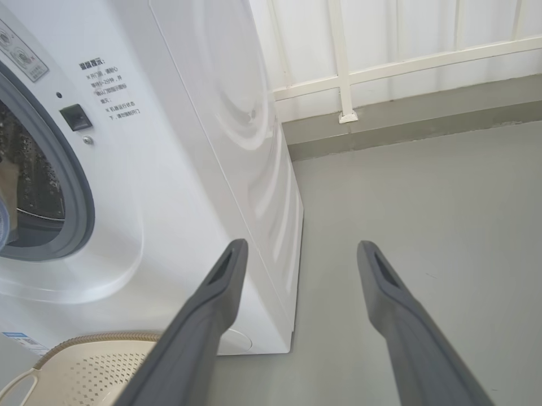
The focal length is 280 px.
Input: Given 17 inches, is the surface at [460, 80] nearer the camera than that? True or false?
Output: False
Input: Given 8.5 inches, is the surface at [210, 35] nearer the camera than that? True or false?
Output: False
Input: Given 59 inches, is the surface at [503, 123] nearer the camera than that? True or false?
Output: True
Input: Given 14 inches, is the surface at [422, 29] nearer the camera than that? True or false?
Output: False
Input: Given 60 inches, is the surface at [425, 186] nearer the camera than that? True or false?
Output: True
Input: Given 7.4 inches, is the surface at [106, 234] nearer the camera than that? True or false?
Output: False
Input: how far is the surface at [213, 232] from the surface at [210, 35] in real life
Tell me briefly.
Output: About 9.0 inches apart.
